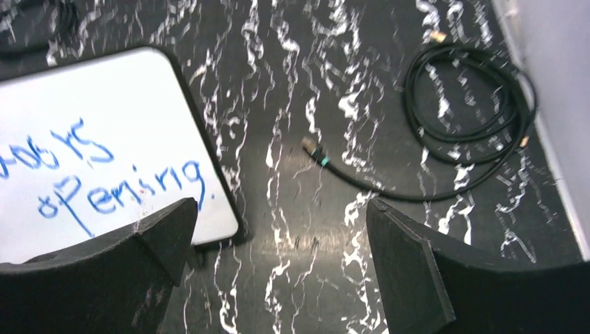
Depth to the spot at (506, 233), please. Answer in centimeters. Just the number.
33.9
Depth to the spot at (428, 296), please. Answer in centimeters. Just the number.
8.1
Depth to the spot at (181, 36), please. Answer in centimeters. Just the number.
48.4
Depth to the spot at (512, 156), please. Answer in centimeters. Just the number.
37.5
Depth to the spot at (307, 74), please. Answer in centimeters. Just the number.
43.8
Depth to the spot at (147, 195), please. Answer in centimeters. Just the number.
29.1
